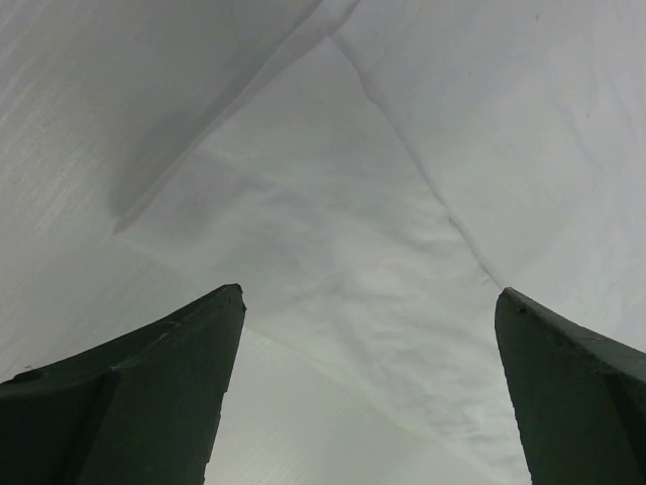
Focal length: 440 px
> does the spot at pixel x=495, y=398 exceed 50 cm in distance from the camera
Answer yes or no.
no
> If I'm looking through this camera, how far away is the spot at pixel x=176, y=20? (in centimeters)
The spot at pixel x=176, y=20 is at a depth of 15.8 cm.
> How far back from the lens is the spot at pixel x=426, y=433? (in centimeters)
The depth of the spot at pixel x=426, y=433 is 29.5 cm.
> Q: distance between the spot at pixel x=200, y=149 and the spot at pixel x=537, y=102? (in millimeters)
The Euclidean distance from the spot at pixel x=200, y=149 to the spot at pixel x=537, y=102 measures 165 mm.
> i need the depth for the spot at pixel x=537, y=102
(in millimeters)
In camera coordinates, the spot at pixel x=537, y=102 has a depth of 212 mm.
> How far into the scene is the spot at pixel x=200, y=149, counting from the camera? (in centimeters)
The distance from the camera to the spot at pixel x=200, y=149 is 17.8 cm.
